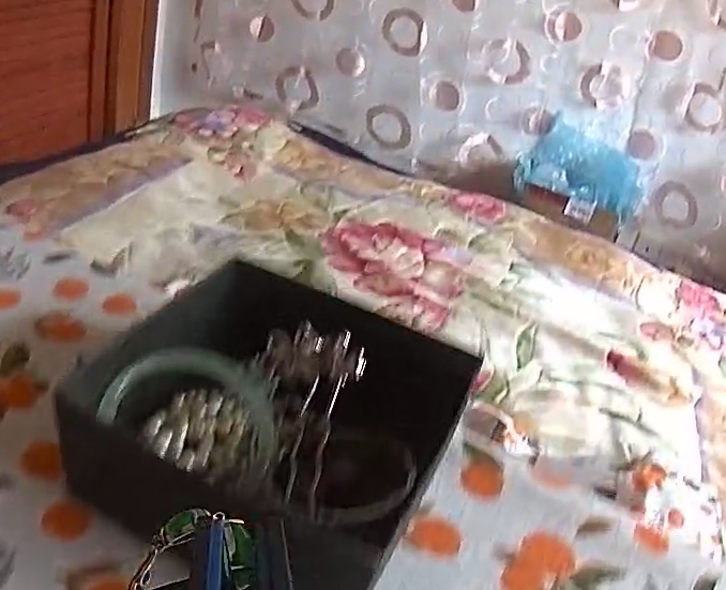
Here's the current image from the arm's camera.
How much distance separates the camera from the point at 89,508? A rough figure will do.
24 cm.

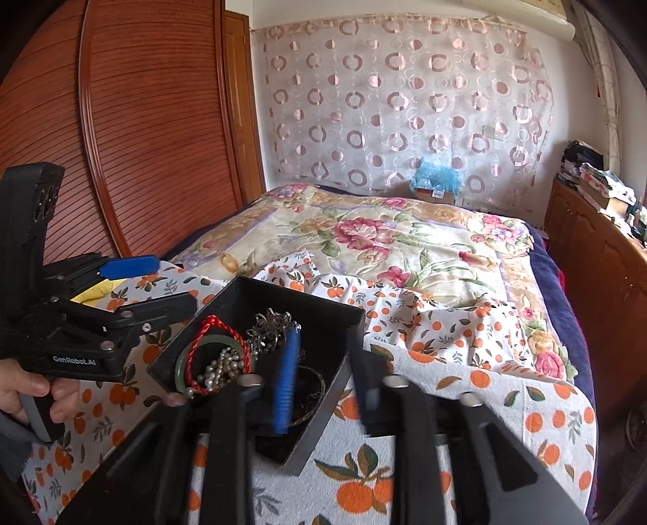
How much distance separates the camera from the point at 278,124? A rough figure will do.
186 cm.

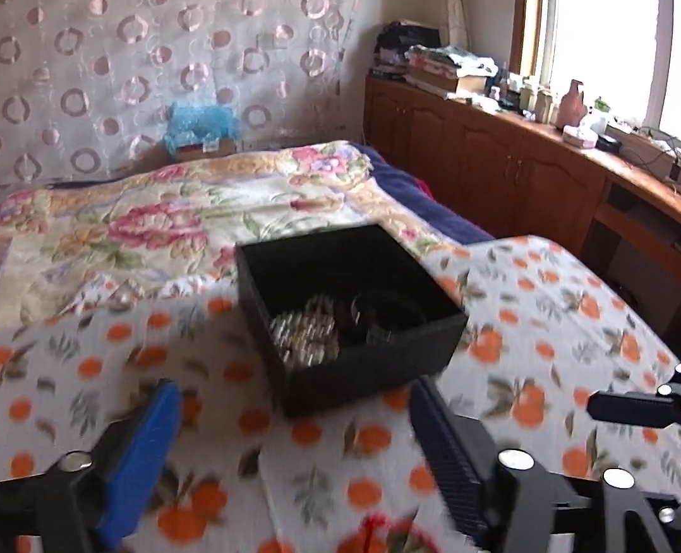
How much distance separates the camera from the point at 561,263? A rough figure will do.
43 cm.

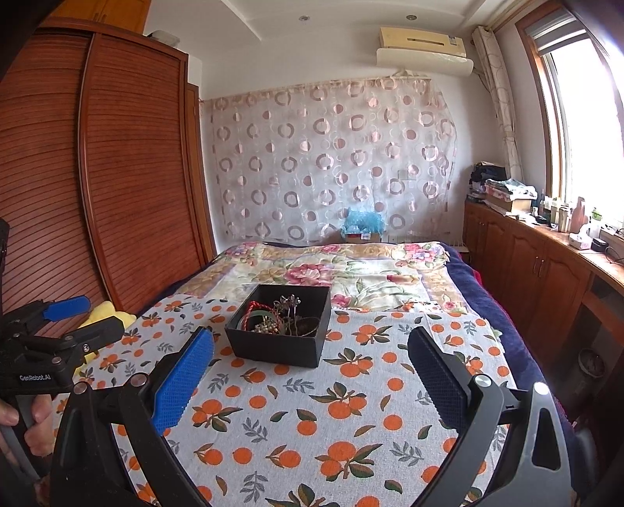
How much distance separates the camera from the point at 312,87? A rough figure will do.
172 cm.

